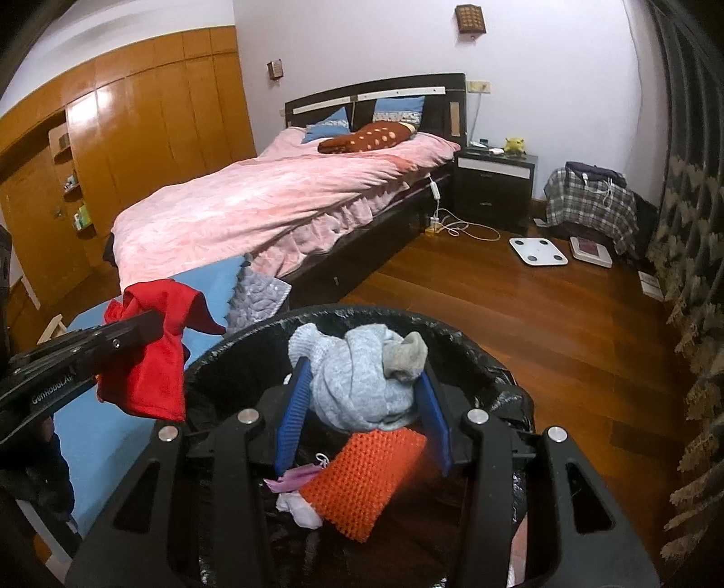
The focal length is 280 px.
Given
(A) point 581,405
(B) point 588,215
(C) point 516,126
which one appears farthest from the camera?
(C) point 516,126

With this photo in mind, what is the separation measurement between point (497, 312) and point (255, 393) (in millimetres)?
973

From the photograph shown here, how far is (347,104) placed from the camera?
199.6 cm

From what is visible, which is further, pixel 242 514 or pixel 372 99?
pixel 372 99

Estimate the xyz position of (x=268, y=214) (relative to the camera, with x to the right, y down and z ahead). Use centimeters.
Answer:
(-30.8, -26.9, 83.2)

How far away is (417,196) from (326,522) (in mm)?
1463

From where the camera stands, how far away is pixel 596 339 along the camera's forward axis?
2.626 ft

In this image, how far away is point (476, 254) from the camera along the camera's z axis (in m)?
1.362

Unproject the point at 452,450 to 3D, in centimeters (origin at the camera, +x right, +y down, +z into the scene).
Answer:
(2.4, 4.2, 6.5)

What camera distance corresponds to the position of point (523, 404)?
18.2 cm

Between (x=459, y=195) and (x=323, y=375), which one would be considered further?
(x=459, y=195)

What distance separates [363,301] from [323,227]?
1.170ft

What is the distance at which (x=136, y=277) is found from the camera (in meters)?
0.571

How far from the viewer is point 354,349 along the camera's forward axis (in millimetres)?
107

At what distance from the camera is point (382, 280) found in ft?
4.182

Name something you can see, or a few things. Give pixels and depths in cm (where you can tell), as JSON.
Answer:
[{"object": "orange sponge", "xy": [367, 480]}, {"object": "black-lined trash bin", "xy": [469, 362], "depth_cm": 24.5}]

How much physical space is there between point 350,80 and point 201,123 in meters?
1.903

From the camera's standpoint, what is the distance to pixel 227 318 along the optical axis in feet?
1.304
